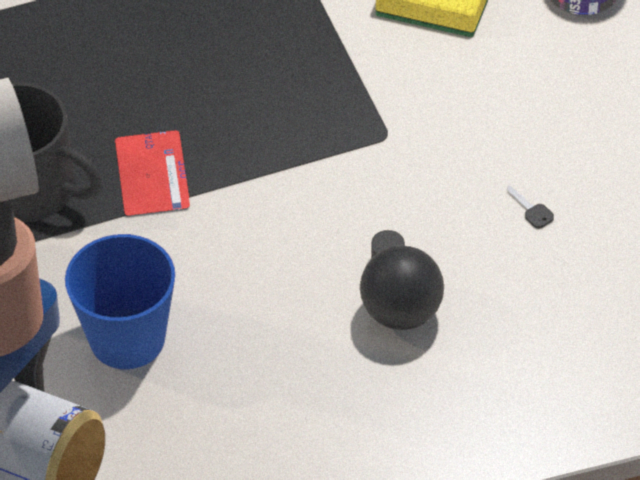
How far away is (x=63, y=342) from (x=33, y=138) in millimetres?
205

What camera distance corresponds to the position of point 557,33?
2.243 metres

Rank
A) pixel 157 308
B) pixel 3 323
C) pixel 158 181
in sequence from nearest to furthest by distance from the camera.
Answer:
1. pixel 3 323
2. pixel 157 308
3. pixel 158 181

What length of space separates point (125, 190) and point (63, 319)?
13.9cm

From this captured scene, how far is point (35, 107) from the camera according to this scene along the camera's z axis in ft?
6.955

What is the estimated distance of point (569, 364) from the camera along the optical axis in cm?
201.6

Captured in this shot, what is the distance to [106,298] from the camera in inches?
80.23

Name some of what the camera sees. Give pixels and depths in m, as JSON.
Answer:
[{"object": "cup", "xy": [122, 298], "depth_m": 2.044}, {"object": "card", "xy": [152, 173], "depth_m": 2.144}]

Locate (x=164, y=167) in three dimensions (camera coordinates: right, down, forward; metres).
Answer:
(-0.130, -0.061, 2.148)

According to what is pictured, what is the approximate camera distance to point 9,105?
1.439m

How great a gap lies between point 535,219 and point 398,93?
0.594 feet

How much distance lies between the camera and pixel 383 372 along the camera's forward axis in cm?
201.4

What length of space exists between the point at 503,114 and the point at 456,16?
0.104 metres

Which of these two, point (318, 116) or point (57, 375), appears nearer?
point (57, 375)

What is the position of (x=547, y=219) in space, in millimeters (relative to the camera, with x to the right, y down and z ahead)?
(186, -17, 2105)

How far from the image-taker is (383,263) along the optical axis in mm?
2002

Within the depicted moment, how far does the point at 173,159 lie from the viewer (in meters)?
2.153

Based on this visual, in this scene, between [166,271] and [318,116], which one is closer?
[166,271]
